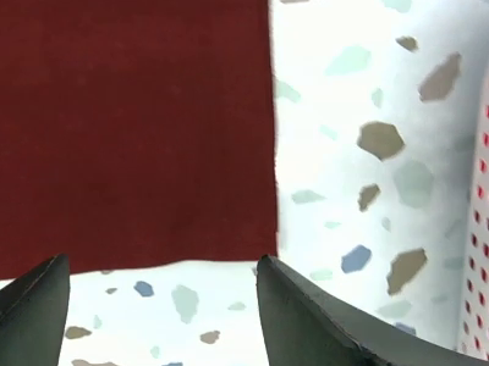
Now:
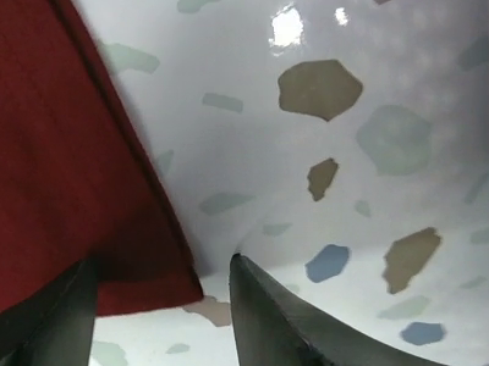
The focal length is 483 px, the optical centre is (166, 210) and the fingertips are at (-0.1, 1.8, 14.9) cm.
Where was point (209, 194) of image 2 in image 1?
[300, 189]
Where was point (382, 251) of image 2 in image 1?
[390, 259]
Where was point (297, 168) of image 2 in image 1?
[355, 186]
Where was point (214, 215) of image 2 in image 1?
[298, 204]
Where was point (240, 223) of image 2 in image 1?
[312, 214]
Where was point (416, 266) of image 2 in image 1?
[408, 276]
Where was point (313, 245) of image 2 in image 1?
[350, 243]
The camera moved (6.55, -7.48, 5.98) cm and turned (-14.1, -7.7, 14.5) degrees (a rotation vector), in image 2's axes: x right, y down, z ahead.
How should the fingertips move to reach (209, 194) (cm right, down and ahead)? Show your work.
In image 1: (300, 189)
Lens distortion: small
Corrected for the turn = (300, 189) rotated by (14.1, 7.7, -14.5) degrees = (355, 17)
Parallax in y = 17 - 194 = -177 px
Pixels from centre = 17 - 210 = -193 px
Depth = (focal length * move down - pixels from centre * move ahead) / parallax = (483 * (-7.48) - (-193) * 5.98) / (-177) = (-3612.84 - (-1154.14)) / (-177) = -2458.7 / (-177) = 13.9 cm
Right of the camera = (x - centre x) * depth / focal length = (209 - 166) * 13.9 / 483 = 1.2 cm
Down from the camera = (y - centre y) * depth / focal length = (194 - 210) * 13.9 / 483 = -0.5 cm
From the fingertips = (right, down, depth) - fingertips = (1.2, -0.5, 13.9) - (-0.1, 1.8, 14.9) = (1.3, -2.3, -1.0) cm
Between the fingers? no
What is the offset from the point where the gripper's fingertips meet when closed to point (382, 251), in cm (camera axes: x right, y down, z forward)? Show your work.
In image 1: (390, 259)
Lens distortion: small
Corrected for the turn = (390, 259) rotated by (14.1, 7.7, -14.5) degrees = (470, 67)
Parallax in y = 67 - 251 = -184 px
Pixels from centre = 67 - 210 = -143 px
Depth = (focal length * move down - pixels from centre * move ahead) / parallax = (483 * (-7.48) - (-143) * 5.98) / (-184) = (-3612.84 - (-855.14)) / (-184) = -2757.7 / (-184) = 15.0 cm
Right of the camera = (x - centre x) * depth / focal length = (382 - 166) * 15.0 / 483 = 6.7 cm
Down from the camera = (y - centre y) * depth / focal length = (251 - 210) * 15.0 / 483 = 1.3 cm
From the fingertips = (right, down, depth) - fingertips = (6.7, 1.3, 15.0) - (-0.1, 1.8, 14.9) = (6.8, -0.5, 0.1) cm
Between the fingers? no
